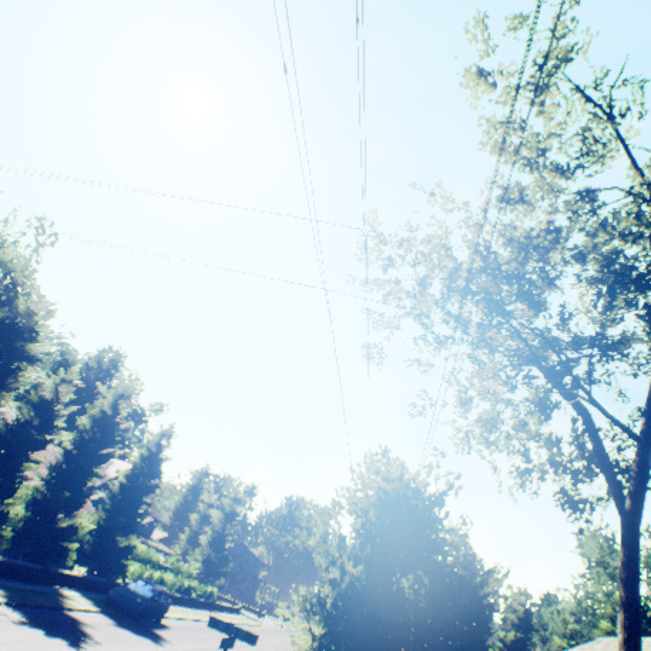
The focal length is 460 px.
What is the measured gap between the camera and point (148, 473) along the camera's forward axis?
30402mm

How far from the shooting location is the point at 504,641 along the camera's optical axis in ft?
171

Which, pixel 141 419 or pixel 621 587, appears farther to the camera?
pixel 141 419

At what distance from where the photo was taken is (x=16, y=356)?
63.5ft

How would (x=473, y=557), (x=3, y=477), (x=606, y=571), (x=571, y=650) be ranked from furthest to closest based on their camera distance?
(x=473, y=557) > (x=606, y=571) > (x=571, y=650) > (x=3, y=477)

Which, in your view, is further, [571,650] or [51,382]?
[571,650]

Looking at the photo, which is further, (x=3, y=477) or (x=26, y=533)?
(x=26, y=533)

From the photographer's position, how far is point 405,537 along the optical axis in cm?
818

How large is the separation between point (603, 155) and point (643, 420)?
838 centimetres

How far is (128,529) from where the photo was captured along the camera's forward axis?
29.3 metres

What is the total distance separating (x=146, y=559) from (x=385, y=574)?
140 ft

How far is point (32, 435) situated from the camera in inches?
813

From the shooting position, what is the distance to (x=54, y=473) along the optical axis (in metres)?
24.8

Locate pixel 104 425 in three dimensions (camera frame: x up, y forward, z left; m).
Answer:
(-5.64, 25.47, 12.31)

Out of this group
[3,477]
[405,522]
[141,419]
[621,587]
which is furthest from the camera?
[141,419]

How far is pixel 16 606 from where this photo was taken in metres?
16.2

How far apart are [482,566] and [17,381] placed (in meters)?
78.1

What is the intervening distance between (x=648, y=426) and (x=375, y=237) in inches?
519

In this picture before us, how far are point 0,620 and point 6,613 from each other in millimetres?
1276

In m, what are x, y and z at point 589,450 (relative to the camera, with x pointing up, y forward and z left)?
(-4.87, 17.31, -10.15)

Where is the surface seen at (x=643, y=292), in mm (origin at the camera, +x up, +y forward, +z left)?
(1040, 14923, -10473)

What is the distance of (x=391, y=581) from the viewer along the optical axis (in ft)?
26.3

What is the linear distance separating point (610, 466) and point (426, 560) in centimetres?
950
